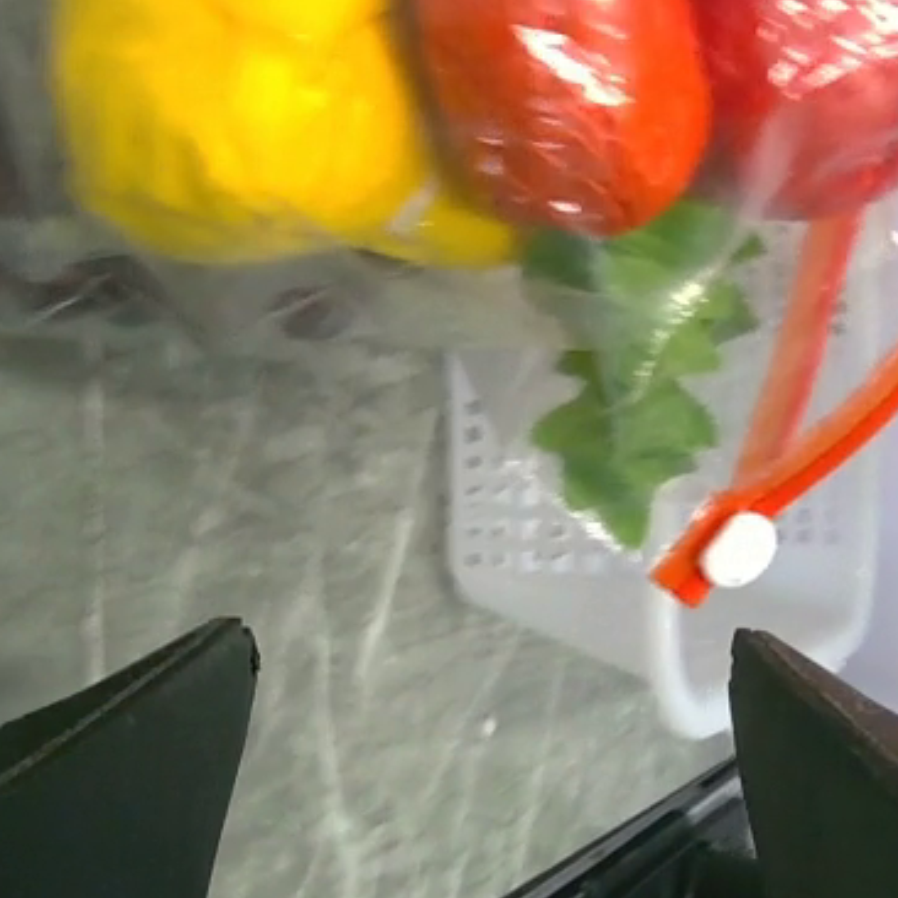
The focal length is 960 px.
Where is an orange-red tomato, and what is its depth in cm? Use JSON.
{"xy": [563, 57], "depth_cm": 13.0}
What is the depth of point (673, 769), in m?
0.54
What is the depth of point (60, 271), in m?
0.22
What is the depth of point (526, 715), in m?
0.41
